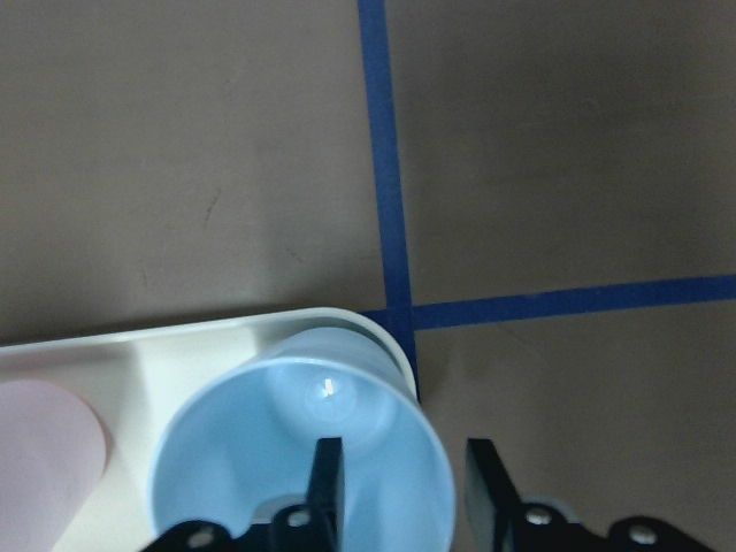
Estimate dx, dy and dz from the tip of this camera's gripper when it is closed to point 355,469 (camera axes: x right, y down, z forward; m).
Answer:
(-0.018, 0.016, 0.045)

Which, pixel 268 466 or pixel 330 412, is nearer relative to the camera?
pixel 268 466

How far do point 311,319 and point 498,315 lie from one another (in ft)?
0.241

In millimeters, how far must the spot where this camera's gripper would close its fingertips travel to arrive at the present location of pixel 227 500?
58

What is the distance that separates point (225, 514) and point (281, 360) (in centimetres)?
5.5

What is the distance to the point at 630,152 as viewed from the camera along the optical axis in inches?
7.92

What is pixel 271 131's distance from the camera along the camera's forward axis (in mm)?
202

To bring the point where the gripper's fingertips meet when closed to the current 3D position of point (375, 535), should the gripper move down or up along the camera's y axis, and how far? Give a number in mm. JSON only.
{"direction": "down", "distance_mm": 22}

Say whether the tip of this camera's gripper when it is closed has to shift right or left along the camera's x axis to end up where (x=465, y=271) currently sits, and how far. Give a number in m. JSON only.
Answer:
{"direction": "right", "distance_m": 0.024}

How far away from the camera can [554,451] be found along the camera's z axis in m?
0.217

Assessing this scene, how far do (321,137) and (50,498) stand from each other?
0.504ft

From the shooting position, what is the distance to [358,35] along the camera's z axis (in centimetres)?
19.7

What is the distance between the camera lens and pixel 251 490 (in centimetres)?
17.7

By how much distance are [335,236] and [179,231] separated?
0.199 ft

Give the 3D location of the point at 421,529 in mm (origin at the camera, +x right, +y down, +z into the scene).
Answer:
(14, 71, 151)

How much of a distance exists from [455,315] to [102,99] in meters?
0.159

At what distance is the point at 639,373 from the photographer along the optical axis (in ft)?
0.696

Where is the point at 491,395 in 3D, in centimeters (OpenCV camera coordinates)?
(4.9, 4.7, 21.4)

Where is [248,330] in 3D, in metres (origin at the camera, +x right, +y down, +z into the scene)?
(-0.048, 0.021, 0.210)

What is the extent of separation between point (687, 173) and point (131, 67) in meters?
0.213

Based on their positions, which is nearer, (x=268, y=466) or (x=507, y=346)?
(x=268, y=466)

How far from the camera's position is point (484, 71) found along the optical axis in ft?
0.651

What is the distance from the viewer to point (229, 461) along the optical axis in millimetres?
172

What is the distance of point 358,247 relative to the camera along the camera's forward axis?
0.208 metres
